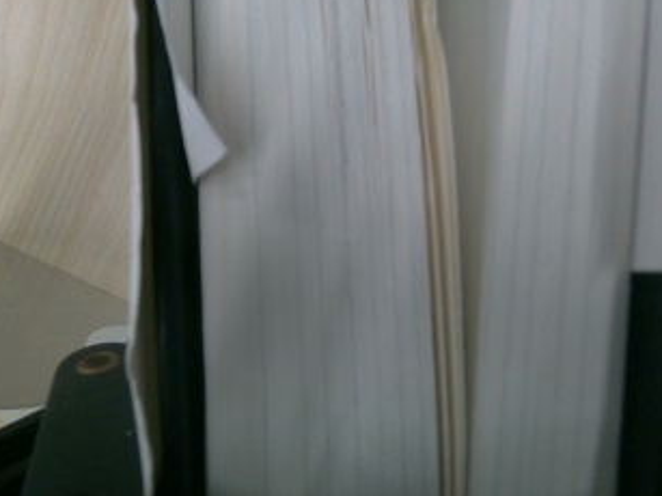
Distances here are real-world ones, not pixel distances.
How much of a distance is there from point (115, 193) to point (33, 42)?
0.10 meters

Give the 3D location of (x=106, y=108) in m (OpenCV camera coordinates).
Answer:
(-0.127, -0.079, 0.256)

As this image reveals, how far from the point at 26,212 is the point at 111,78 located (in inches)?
3.50

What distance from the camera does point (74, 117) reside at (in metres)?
0.26

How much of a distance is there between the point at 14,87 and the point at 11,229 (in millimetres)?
82

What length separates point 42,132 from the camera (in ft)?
0.83

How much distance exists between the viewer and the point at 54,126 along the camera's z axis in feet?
0.83

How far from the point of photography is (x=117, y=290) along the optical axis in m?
0.25

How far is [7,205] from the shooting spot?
0.25m

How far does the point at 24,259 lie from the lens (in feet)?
0.80

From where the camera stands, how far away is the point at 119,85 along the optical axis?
25.7 cm

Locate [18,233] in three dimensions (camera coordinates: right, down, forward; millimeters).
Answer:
(-175, -8, 250)

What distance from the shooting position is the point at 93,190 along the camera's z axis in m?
0.25

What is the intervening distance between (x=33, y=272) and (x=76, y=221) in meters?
0.04

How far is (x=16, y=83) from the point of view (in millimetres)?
256

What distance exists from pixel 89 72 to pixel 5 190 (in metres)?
0.08

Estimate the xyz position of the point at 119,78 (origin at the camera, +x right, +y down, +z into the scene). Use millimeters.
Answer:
(-120, -96, 257)

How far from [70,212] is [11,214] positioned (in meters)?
0.03
